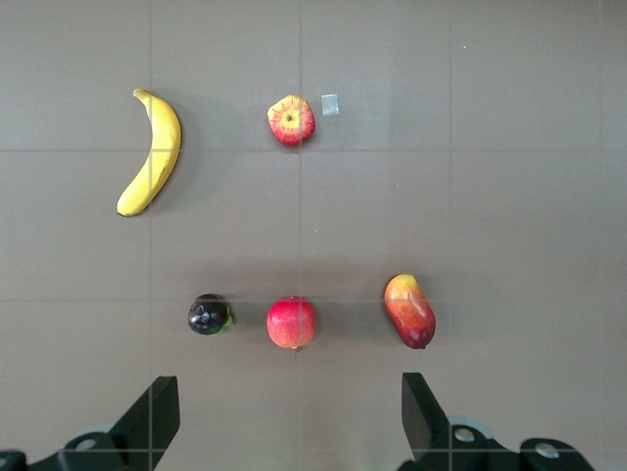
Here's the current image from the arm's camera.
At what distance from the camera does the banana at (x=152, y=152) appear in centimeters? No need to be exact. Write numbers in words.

fifty-five centimetres

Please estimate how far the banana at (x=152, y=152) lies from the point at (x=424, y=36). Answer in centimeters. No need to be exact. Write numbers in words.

forty-three centimetres

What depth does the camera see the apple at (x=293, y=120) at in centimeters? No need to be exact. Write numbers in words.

fifty-two centimetres

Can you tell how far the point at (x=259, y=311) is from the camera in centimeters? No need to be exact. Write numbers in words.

sixty-three centimetres

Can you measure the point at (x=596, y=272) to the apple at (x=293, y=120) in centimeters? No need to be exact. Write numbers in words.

fifty-four centimetres

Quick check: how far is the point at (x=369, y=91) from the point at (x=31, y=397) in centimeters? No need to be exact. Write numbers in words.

seventy-seven centimetres

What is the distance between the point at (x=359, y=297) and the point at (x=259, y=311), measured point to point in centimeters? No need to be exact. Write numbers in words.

sixteen centimetres

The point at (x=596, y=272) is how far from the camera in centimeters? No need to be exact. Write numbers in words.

sixty-one centimetres

